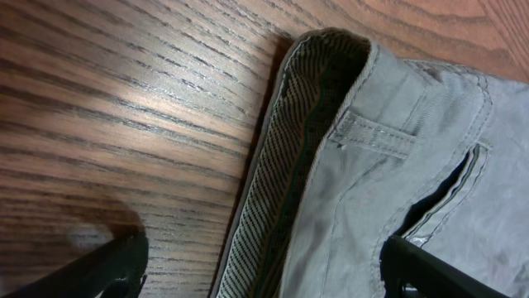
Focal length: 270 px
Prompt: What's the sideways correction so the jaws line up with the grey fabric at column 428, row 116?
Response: right 2.7 inches

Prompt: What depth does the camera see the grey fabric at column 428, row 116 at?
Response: about 4.4 inches

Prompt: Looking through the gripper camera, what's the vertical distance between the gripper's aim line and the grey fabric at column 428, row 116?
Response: up 1.4 inches

